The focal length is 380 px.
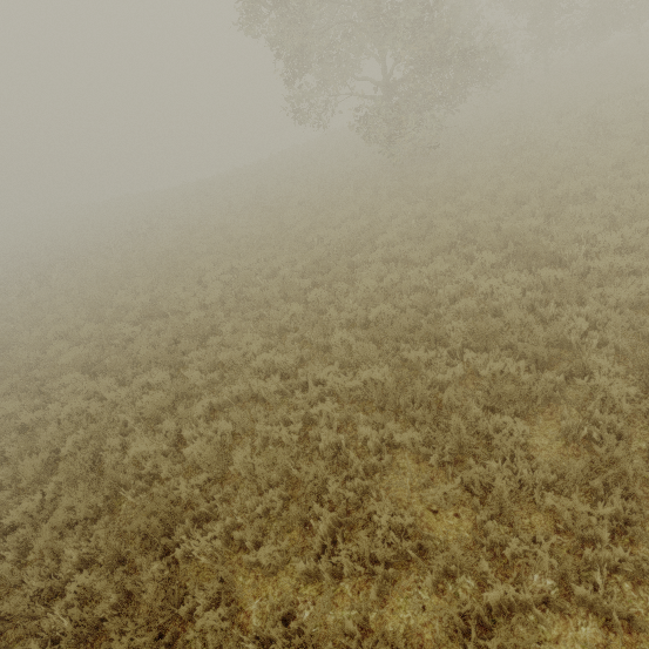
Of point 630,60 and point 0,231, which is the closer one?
point 630,60

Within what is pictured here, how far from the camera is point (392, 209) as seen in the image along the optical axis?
1347cm

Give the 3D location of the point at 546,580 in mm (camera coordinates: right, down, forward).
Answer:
(2275, 2626, 3784)

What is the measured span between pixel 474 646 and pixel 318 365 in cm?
515

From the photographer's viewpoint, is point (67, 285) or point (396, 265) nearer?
point (396, 265)

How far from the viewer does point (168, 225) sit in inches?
888

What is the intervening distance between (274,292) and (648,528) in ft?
28.6

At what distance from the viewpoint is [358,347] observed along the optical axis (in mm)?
7189

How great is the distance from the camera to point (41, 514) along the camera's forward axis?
627 cm

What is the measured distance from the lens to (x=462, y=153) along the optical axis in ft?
55.1

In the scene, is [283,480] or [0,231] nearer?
[283,480]

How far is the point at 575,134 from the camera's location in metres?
14.1

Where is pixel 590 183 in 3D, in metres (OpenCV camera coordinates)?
(7.36, -3.88, 10.58)

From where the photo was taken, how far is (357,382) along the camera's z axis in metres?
6.21

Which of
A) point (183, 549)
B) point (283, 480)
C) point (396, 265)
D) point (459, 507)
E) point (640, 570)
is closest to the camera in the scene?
point (640, 570)

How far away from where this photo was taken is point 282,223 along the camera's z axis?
16.6 meters

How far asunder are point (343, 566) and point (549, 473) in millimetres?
2632

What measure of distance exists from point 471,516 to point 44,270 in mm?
24935

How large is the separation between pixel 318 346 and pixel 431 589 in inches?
199

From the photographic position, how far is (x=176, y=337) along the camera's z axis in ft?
31.7

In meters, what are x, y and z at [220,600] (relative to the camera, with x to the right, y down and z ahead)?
(-1.27, 3.36, 4.46)

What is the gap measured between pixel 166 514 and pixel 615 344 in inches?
285

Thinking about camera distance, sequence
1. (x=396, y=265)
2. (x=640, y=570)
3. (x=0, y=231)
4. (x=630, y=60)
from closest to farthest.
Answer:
1. (x=640, y=570)
2. (x=396, y=265)
3. (x=630, y=60)
4. (x=0, y=231)
